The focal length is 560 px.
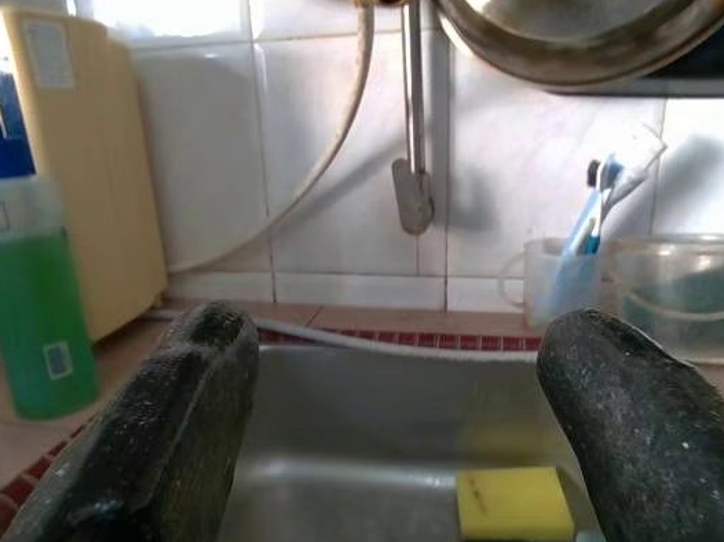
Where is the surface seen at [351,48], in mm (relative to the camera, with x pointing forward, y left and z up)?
(534, 10, 213)

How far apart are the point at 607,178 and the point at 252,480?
1.409ft

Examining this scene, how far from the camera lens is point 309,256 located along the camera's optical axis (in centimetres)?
60.5

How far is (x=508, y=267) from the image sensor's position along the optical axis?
56.4cm

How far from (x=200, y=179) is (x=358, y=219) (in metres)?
0.180

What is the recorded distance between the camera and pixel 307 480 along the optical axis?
0.550m

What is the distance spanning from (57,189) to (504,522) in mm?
445

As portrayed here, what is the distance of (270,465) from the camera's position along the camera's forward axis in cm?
55.1

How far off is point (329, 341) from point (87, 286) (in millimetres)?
219

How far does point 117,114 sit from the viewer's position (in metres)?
0.527

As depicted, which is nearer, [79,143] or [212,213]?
[79,143]

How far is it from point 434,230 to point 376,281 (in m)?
0.084

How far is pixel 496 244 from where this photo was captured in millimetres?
561

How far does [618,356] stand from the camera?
0.266 feet

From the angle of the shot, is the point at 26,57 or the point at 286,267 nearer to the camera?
the point at 26,57

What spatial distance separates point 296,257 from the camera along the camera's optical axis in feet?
1.995

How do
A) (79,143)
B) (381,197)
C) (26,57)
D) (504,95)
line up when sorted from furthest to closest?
(381,197), (504,95), (79,143), (26,57)

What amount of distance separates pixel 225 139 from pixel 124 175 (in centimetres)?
10.9

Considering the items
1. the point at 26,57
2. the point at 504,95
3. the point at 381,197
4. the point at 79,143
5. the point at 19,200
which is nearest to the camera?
the point at 19,200

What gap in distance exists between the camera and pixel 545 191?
537 millimetres

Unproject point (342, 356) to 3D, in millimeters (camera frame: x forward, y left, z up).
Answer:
(526, 20, -83)

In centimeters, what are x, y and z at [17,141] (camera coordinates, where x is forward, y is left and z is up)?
(37.9, 23.7, 8.9)

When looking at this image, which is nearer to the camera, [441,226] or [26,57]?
[26,57]
